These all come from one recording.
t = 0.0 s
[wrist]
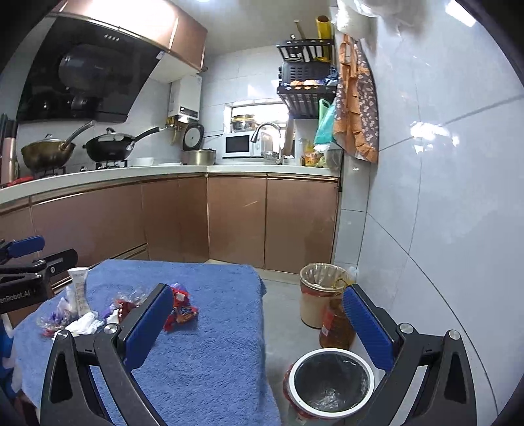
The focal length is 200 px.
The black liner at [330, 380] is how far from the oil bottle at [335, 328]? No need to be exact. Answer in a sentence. The real-world distance between the oil bottle at [335, 328] and the black liner at [330, 380] is approximately 0.27 m.
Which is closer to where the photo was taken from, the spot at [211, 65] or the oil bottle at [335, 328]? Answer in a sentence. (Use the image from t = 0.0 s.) Of the spot at [211, 65] and the oil bottle at [335, 328], the lower depth value goes to the oil bottle at [335, 328].
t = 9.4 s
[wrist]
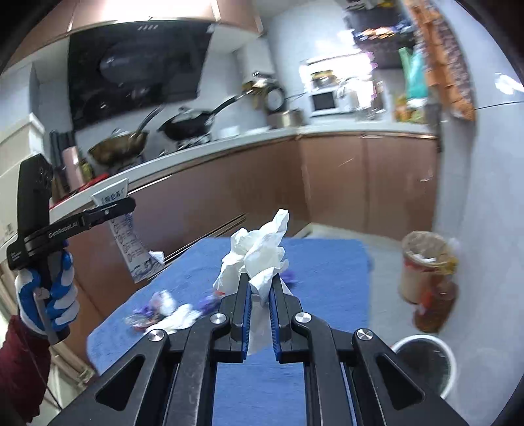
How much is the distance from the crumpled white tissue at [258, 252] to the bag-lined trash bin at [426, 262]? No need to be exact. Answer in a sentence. The distance from the crumpled white tissue at [258, 252] to the bag-lined trash bin at [426, 262] is 0.85 m.
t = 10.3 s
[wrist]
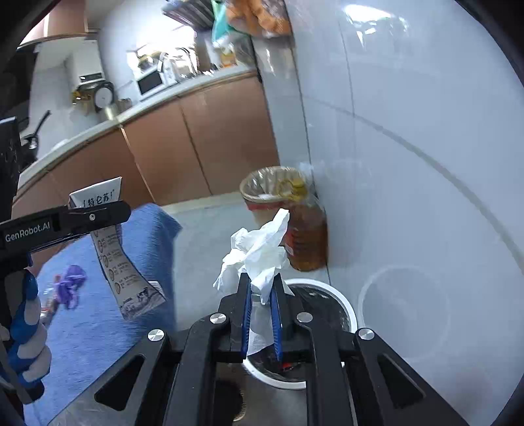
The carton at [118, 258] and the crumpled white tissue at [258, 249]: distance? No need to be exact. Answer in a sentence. As the crow flies, the carton at [118, 258] to the crumpled white tissue at [258, 249] is 0.12 m.
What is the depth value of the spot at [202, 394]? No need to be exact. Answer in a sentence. Looking through the camera, the spot at [202, 394] is about 0.04 m away.
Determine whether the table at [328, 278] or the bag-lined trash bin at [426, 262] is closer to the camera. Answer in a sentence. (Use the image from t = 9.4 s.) Comparing the table at [328, 278] and the bag-lined trash bin at [426, 262], the smaller distance from the camera belongs to the table.
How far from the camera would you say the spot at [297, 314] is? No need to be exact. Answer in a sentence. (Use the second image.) The distance between the lens and the spot at [297, 314] is 0.08 m.
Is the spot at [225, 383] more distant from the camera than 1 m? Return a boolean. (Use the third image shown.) false
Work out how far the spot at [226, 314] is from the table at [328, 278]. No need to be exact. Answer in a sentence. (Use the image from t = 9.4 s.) The Euclidean distance from the spot at [226, 314] to the table at [328, 278] measures 0.41 m.
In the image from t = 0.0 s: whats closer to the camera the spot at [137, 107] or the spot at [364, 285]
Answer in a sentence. Between the spot at [137, 107] and the spot at [364, 285], the one closer to the camera is the spot at [364, 285].
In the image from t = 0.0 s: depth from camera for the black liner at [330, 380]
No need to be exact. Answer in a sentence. The z-distance from the camera to the black liner at [330, 380] is 0.51 m.
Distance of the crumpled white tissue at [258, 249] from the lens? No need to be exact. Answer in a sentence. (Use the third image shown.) The z-distance from the camera to the crumpled white tissue at [258, 249] is 0.14 m.
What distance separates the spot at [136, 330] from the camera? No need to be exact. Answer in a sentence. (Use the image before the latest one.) The camera sees the spot at [136, 330] at a depth of 0.38 m.
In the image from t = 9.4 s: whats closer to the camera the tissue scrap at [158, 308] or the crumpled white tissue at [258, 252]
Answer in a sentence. Comparing the tissue scrap at [158, 308] and the crumpled white tissue at [258, 252], the smaller distance from the camera belongs to the crumpled white tissue.
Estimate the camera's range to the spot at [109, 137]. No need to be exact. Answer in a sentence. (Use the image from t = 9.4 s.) Relative to the camera, the spot at [109, 137] sits at a depth of 0.64 m.
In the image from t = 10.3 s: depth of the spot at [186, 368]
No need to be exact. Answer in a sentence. From where the picture was taken, the spot at [186, 368] is about 0.05 m away.
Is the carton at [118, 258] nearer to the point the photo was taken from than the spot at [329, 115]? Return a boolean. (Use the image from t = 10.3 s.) true
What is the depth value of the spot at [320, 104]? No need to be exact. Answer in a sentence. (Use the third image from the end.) The camera sees the spot at [320, 104] at a depth of 0.96 m.
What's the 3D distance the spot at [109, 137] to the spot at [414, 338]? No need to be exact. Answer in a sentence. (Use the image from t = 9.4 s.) The distance of the spot at [109, 137] from the spot at [414, 338] is about 1.35 m.
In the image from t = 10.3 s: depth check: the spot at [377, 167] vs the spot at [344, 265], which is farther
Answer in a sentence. Of the two, the spot at [377, 167] and the spot at [344, 265], the farther is the spot at [344, 265].
